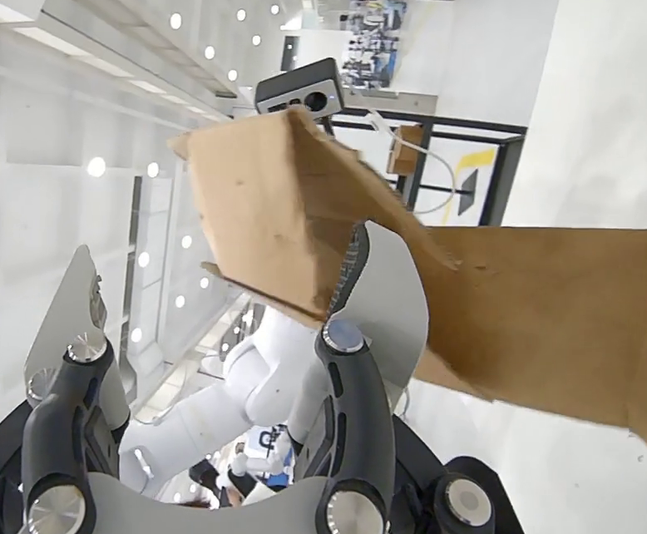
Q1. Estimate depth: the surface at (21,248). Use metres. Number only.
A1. 3.33

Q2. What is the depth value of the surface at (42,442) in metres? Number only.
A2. 0.06

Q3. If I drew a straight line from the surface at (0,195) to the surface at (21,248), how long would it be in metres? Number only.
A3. 0.56

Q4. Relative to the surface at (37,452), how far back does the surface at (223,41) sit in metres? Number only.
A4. 5.19

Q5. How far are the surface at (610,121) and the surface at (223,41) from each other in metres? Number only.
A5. 5.92

